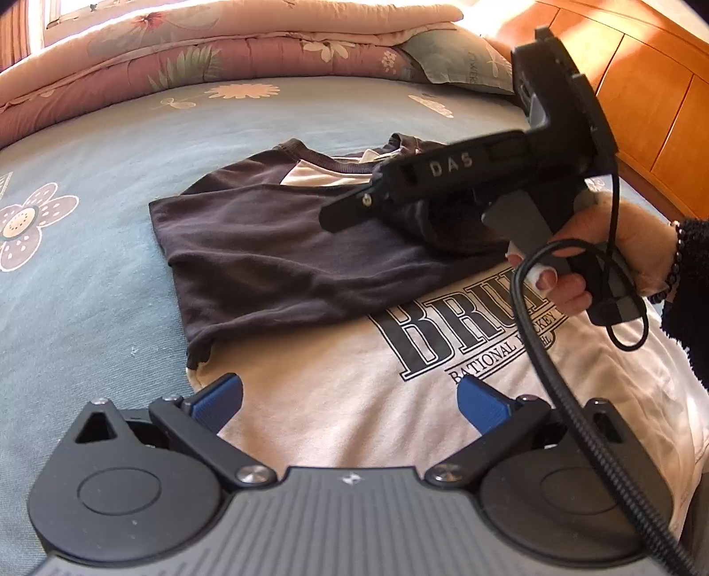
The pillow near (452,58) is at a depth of 68.9 cm.
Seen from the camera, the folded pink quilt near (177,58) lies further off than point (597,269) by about 34.9 cm.
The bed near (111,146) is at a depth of 34.1 cm.
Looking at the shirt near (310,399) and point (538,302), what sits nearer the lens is the shirt near (310,399).
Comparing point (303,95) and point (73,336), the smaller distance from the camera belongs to point (73,336).
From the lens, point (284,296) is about 20.0 cm away.
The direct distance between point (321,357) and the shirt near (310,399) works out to 2.7 cm.
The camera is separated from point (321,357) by 18.6 cm.
